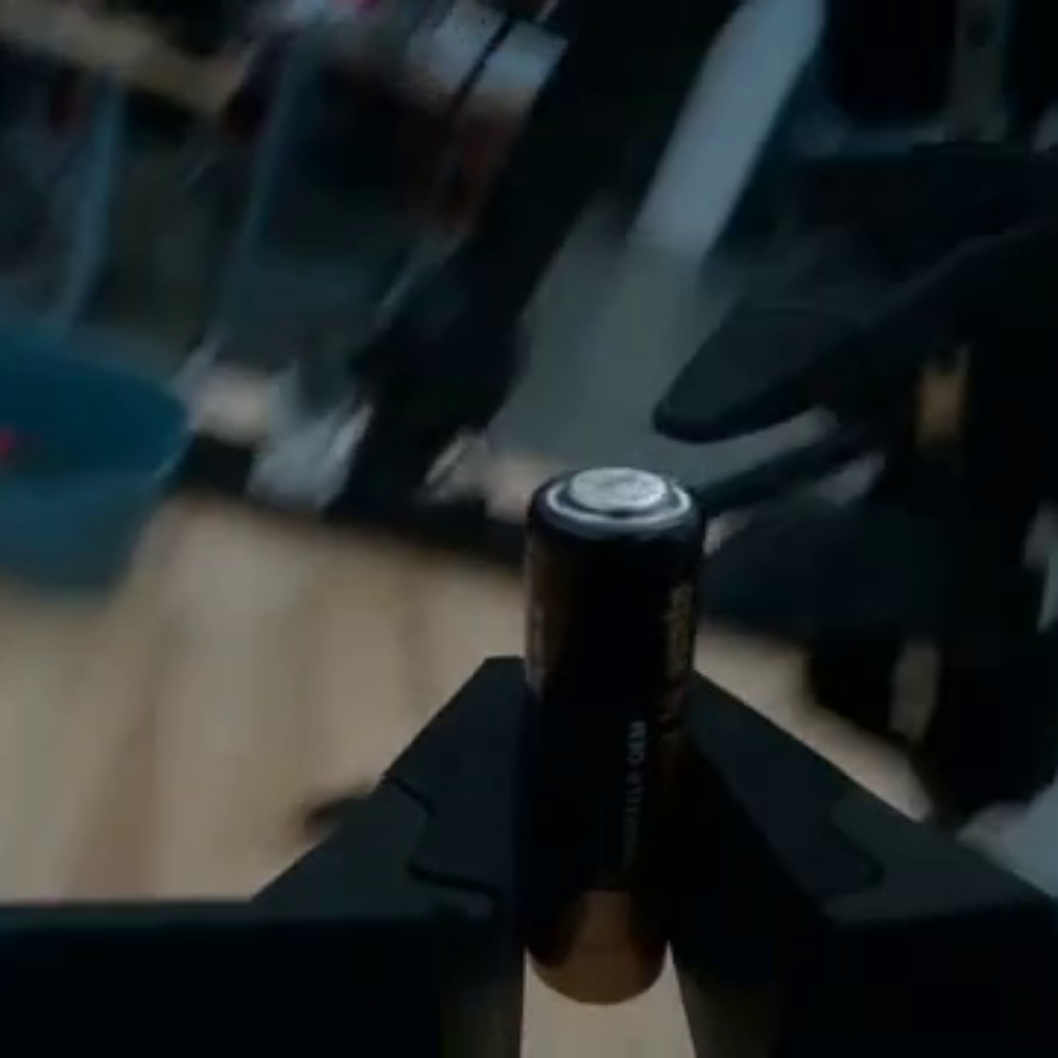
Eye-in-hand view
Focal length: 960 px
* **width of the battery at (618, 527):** 1.3 centimetres
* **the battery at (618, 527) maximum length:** 4.8 centimetres
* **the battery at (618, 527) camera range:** 7.5 centimetres
